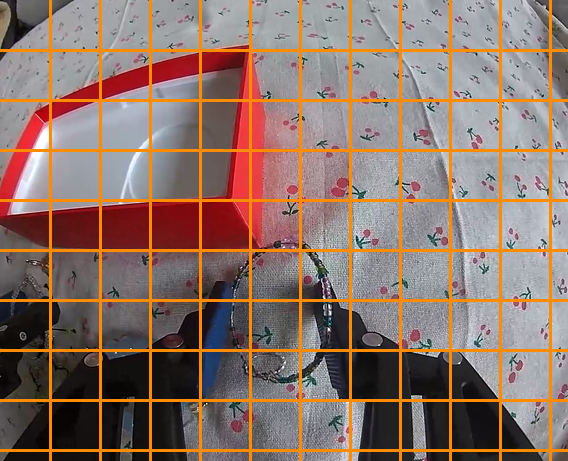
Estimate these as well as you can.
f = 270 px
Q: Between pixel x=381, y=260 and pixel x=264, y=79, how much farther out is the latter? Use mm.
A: 45
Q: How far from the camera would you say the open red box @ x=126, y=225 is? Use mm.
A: 107
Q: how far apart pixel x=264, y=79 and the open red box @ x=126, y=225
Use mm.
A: 138
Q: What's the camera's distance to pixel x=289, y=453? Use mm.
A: 99
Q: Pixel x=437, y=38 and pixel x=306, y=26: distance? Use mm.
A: 132
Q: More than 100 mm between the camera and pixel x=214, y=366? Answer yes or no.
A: No
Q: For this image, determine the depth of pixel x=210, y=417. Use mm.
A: 112
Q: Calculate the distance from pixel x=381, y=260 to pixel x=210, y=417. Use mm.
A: 117
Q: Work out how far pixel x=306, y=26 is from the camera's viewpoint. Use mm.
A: 199
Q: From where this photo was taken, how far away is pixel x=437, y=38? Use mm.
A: 188
